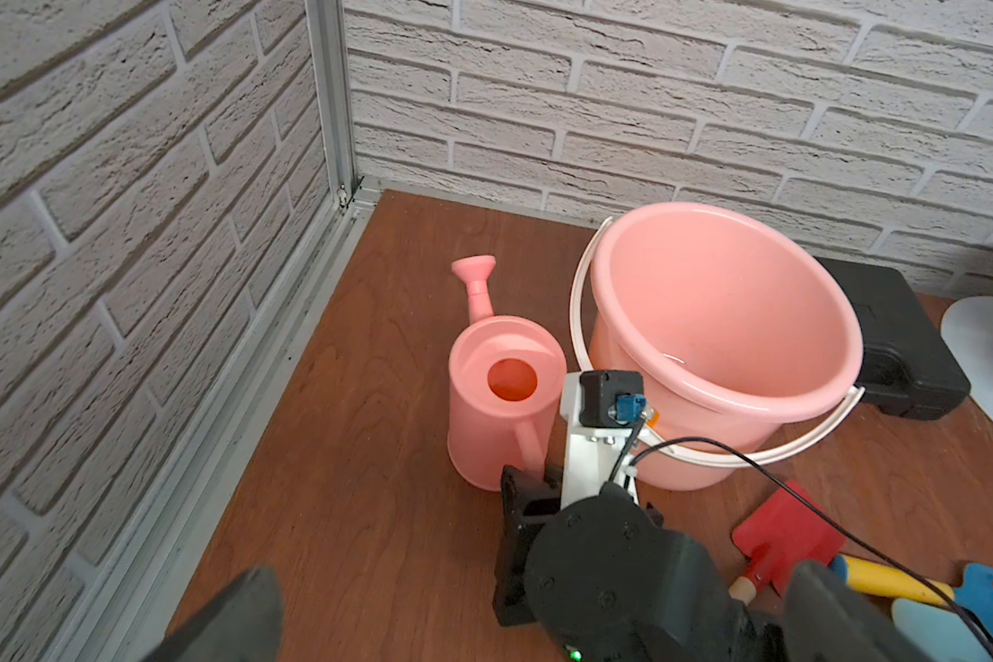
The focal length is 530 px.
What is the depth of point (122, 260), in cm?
38.5
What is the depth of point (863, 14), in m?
0.579
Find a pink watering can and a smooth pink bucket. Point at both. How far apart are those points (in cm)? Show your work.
Pink watering can: at (507, 364), depth ≈ 45.1 cm
Smooth pink bucket: at (727, 312), depth ≈ 53.9 cm
Offset across the image ≈ 22.3 cm
Depth offset = 53.9 - 45.1 = 8.8 cm
Distance = √(offset across the image² + depth offset²) = √(22.3² + 8.8²) = 24.0 cm
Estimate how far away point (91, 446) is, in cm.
38.6
